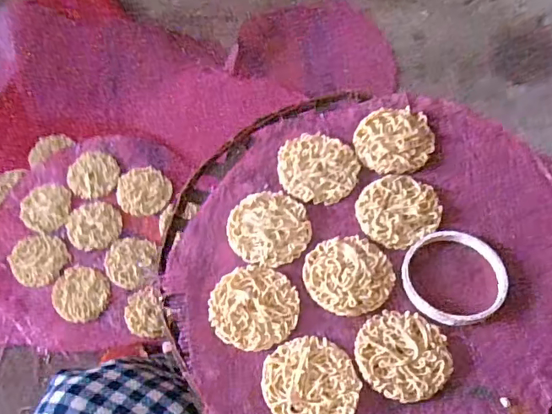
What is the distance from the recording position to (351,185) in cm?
48.5

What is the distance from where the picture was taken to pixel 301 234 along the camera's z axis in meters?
0.458

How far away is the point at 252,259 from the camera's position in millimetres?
445

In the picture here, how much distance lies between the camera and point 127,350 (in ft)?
2.005

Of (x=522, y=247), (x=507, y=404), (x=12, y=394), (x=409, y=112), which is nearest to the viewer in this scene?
(x=507, y=404)

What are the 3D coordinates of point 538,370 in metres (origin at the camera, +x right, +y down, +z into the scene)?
(0.215, 0.135, 0.385)

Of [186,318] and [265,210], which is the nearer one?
[186,318]

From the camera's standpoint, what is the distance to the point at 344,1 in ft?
2.951

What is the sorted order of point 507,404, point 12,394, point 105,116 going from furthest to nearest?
point 105,116
point 12,394
point 507,404

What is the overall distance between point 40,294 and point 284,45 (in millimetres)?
556

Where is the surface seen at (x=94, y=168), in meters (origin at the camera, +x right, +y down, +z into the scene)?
(-0.273, -0.053, 0.755)

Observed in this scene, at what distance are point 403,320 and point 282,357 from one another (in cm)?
10.9

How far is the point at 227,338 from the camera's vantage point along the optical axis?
1.329ft

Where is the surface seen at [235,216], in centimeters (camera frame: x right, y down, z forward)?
(-3.9, 1.1, 46.5)

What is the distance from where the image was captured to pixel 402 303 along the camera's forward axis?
16.51 inches

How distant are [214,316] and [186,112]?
18.69 inches

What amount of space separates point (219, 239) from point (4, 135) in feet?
1.685

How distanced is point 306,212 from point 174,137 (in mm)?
383

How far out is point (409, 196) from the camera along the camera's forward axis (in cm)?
47.2

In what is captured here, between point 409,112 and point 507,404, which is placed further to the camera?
point 409,112

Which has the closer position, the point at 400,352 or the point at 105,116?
the point at 400,352

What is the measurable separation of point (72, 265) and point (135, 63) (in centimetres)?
37.6

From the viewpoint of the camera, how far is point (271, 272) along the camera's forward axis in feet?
1.430
